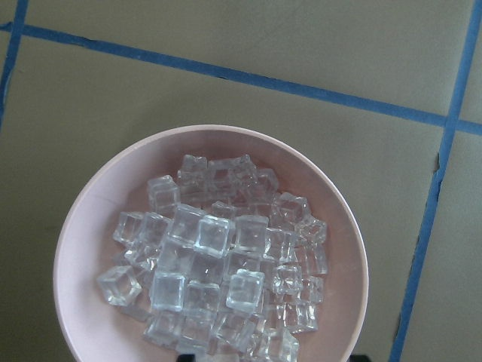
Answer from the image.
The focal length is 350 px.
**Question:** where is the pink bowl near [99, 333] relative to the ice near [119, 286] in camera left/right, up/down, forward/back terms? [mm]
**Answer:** Left: 13 millimetres, down: 33 millimetres and back: 5 millimetres.

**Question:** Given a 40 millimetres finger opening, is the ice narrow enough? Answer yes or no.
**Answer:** Yes.

